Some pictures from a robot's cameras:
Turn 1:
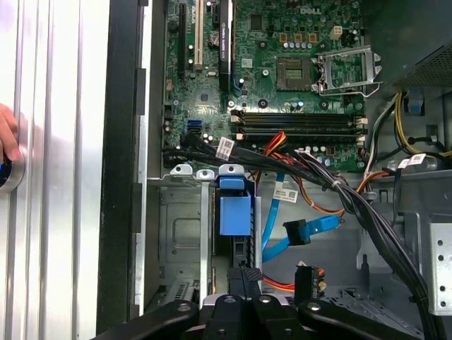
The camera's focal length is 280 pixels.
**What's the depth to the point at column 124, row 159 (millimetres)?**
approximately 175 mm

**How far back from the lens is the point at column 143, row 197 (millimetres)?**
approximately 181 mm

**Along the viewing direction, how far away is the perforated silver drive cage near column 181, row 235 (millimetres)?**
approximately 341 mm

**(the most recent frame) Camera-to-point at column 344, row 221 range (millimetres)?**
approximately 339 mm

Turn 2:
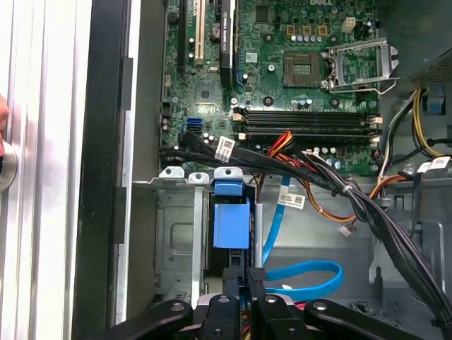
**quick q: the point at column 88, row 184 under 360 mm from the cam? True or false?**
true

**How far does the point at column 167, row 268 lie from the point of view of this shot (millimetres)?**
approximately 317 mm

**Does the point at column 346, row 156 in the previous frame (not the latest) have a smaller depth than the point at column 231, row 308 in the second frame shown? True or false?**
false

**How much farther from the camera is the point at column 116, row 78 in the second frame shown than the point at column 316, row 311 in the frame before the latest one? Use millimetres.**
53 mm

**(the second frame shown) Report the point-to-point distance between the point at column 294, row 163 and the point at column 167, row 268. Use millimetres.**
approximately 183 mm

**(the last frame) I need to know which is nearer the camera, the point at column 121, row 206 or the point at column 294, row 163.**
the point at column 121, row 206

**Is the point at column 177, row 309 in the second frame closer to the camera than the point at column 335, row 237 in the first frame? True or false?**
true

